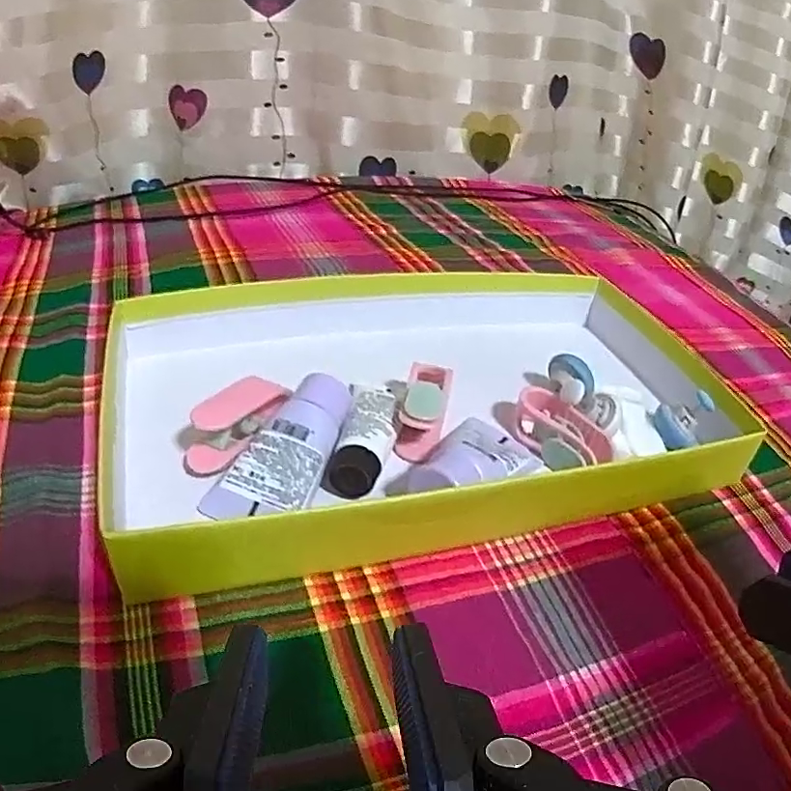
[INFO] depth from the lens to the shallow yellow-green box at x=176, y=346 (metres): 0.292
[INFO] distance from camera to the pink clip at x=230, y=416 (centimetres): 21.9
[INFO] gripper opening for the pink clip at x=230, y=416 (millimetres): 23
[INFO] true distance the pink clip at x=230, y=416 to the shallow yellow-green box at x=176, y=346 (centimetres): 9.6
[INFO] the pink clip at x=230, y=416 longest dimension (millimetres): 48
